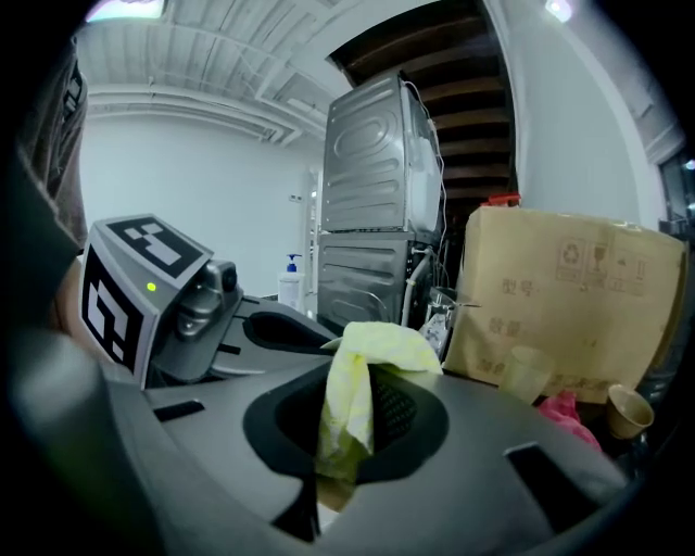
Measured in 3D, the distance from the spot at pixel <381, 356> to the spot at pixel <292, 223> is 249 centimetres.
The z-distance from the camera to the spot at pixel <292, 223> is 228 centimetres.
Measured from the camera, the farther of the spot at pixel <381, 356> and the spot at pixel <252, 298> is the spot at pixel <252, 298>.
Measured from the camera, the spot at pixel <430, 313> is 25 centimetres away.
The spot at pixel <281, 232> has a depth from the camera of 218 centimetres.
